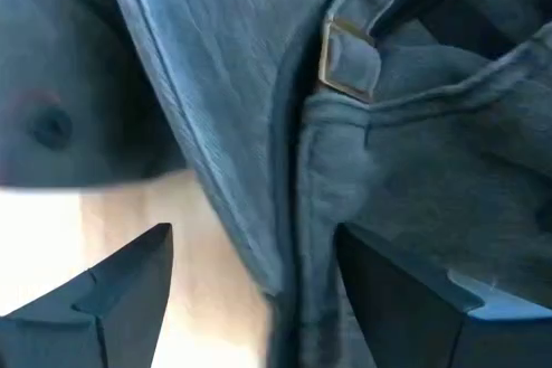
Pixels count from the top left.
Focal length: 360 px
**how much to move the arm left or right and up or down so it lines up with the brass buckle at pixel (348, 58)
Measure in cm.**
2.4 centimeters right, then 5.3 centimeters up

**Distance of the brass buckle at pixel (348, 58) from the lens (cm)?**
10.3 centimeters

